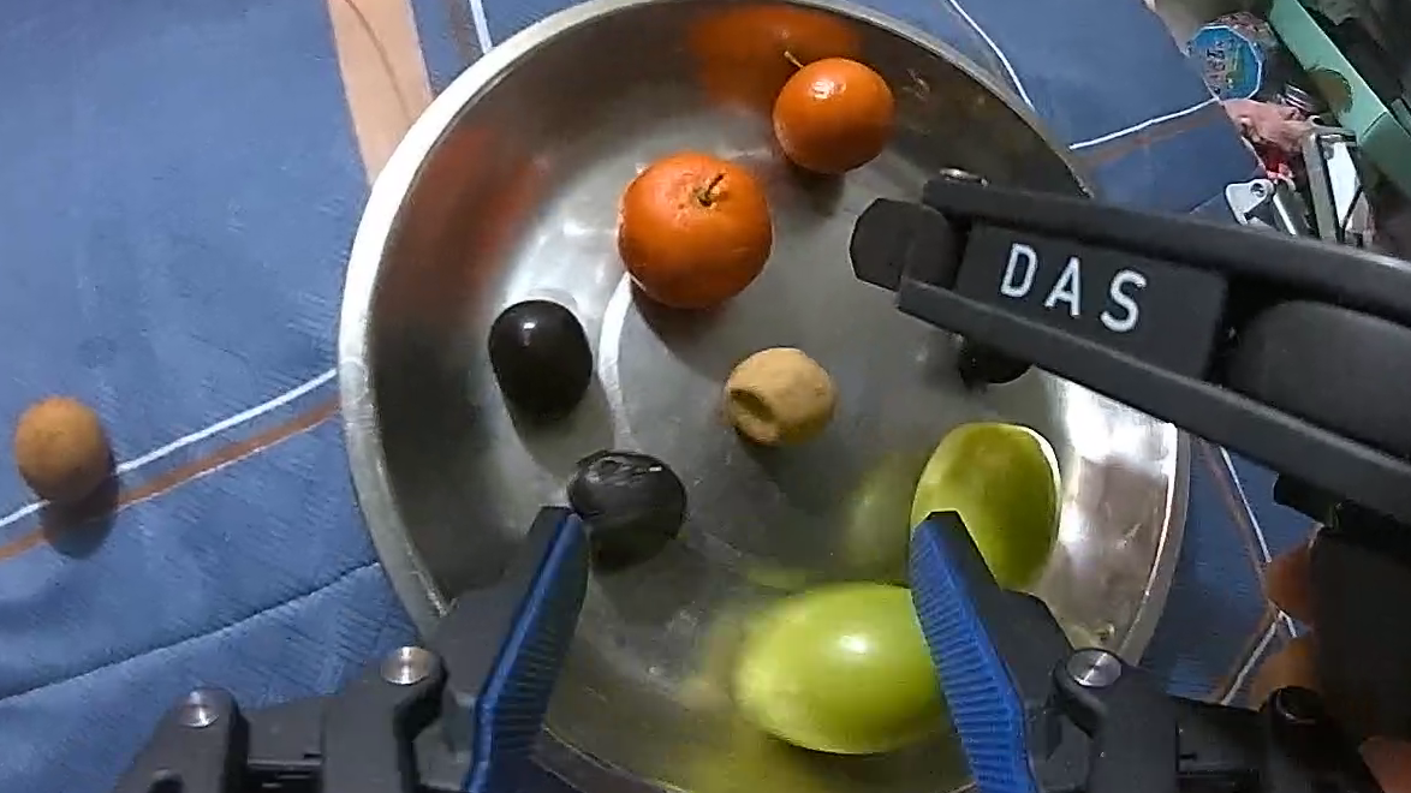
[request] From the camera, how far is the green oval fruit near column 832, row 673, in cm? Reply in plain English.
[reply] In this image, the depth of the green oval fruit near column 832, row 673 is roughly 13.7 centimetres.
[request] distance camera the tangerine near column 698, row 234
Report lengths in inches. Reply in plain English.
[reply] In this image, the depth of the tangerine near column 698, row 234 is roughly 6.9 inches.
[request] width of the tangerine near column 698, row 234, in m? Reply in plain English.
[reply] The real width of the tangerine near column 698, row 234 is roughly 0.038 metres.
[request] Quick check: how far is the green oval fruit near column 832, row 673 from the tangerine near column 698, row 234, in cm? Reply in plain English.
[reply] The actual distance between the green oval fruit near column 832, row 673 and the tangerine near column 698, row 234 is close to 10.3 centimetres.
